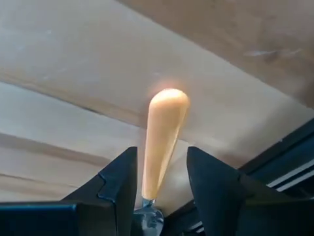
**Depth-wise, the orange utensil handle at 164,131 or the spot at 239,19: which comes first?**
The spot at 239,19.

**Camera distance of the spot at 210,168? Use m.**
0.081 m.

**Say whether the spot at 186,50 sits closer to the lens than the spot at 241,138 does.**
Yep.

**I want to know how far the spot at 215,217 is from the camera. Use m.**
0.076 m.

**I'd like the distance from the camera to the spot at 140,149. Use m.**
0.144 m.

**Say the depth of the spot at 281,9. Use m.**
0.084 m.

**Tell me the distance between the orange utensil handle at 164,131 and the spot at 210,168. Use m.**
0.040 m.

